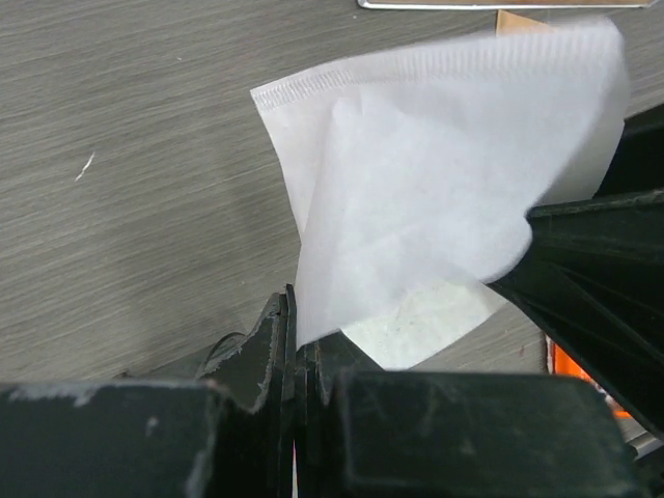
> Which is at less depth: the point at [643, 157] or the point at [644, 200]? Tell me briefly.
The nearer one is the point at [644, 200].
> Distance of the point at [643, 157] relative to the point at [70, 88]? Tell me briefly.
The distance is about 363 mm.
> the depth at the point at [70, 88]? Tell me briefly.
About 329 mm from the camera.
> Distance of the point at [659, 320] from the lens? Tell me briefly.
106 mm or so.
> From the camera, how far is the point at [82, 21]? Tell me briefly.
About 336 mm.
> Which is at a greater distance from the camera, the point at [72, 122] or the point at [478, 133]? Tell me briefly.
The point at [72, 122] is further.
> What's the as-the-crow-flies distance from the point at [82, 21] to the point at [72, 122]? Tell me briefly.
Somewhere around 82 mm.
